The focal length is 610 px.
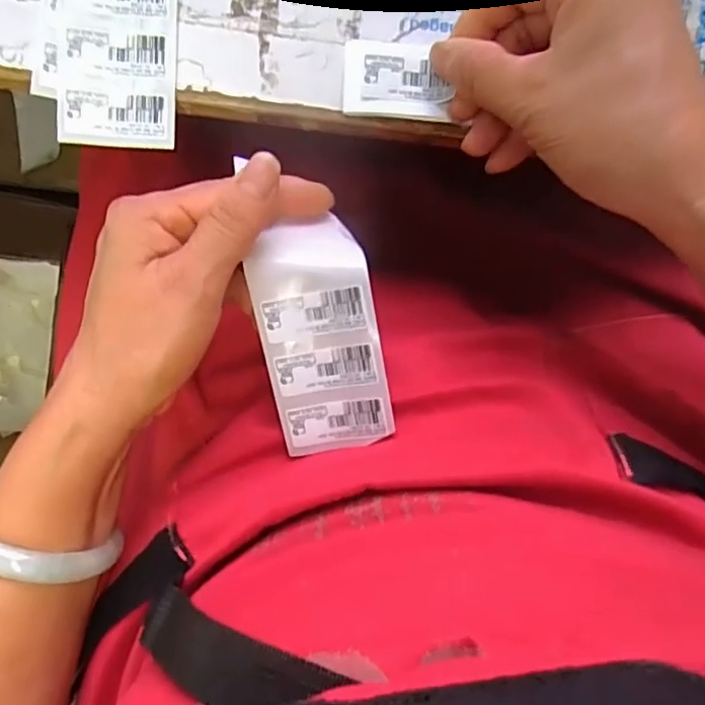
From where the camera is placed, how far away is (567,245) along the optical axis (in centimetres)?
37.7

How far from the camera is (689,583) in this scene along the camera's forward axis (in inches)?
8.33

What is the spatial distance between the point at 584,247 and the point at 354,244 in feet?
0.572

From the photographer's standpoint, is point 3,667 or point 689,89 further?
point 3,667

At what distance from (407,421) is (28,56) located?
232mm

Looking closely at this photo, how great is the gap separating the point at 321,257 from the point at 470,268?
17.8cm

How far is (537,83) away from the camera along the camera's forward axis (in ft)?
0.747

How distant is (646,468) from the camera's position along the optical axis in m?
0.256

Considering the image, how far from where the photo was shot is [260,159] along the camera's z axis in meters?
0.240

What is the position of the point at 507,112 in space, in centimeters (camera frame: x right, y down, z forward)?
(6.0, -9.3, 23.7)

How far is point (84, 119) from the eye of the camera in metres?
0.273

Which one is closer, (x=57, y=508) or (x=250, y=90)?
(x=57, y=508)

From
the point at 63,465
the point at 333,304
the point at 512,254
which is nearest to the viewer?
the point at 63,465

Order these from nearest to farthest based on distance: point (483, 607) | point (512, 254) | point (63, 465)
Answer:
point (483, 607) → point (63, 465) → point (512, 254)

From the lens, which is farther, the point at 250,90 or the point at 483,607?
the point at 250,90

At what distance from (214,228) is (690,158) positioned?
0.170 meters

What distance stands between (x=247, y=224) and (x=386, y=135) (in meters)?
0.099

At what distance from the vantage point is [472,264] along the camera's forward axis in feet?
1.355

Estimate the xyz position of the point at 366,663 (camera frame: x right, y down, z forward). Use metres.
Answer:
(0.004, 0.096, 0.189)

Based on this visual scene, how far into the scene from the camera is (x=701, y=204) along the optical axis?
0.209m

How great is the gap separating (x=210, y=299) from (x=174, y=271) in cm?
1.6

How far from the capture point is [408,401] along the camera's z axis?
0.932 ft

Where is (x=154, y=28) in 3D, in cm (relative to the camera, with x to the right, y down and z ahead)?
(-8.8, -14.4, 27.2)
